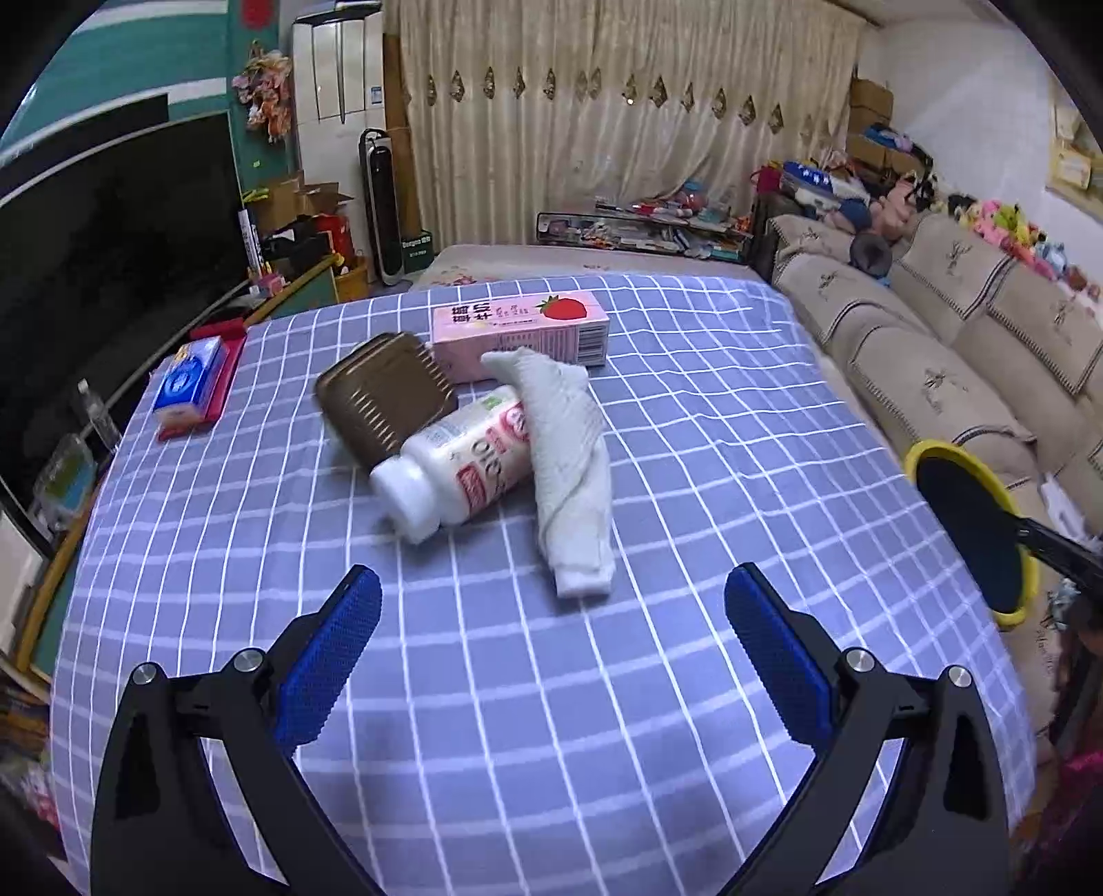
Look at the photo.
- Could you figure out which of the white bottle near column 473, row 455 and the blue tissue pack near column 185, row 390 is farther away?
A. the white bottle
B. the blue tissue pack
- B.
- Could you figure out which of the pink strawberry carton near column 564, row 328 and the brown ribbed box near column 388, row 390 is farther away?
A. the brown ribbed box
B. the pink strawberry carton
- B.
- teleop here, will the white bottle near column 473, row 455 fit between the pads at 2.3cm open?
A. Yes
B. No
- B.
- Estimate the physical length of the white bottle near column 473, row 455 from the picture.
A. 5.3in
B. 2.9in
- B.
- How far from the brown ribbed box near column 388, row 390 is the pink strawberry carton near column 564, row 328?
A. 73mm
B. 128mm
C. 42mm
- B.
